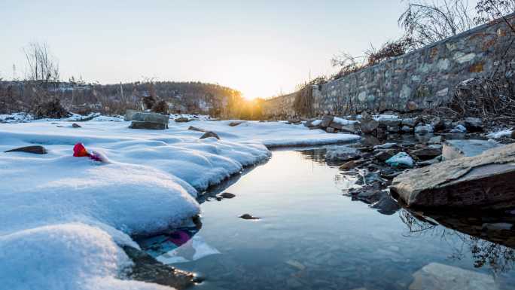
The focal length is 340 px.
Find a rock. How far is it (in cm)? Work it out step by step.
Position in the image: (465, 148)
Edge pixels: (442, 151), (498, 144)
Apparent span = sqrt((498 - 442)^2 + (151 - 144)^2) = 56 px
Real span ≈ 52.0 cm
Distance from the camera = focal length * real span / apparent span = 340 * 52.0 / 56 = 315.7 cm
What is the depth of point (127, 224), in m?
1.882
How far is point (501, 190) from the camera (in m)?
2.096
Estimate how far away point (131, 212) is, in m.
1.933
